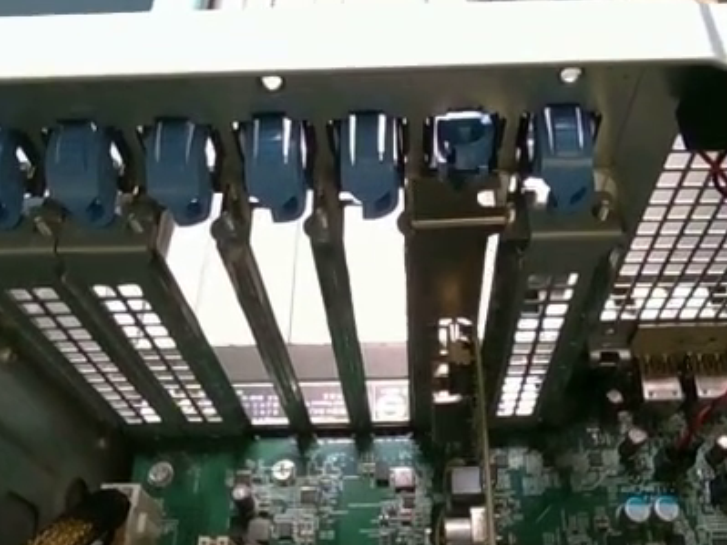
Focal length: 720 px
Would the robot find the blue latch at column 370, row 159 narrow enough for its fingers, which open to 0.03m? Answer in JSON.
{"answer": true}
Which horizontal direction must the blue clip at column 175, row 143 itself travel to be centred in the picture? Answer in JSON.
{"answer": "right"}
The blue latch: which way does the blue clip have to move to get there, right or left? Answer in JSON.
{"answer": "right"}
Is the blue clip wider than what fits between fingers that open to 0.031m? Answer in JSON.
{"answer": false}
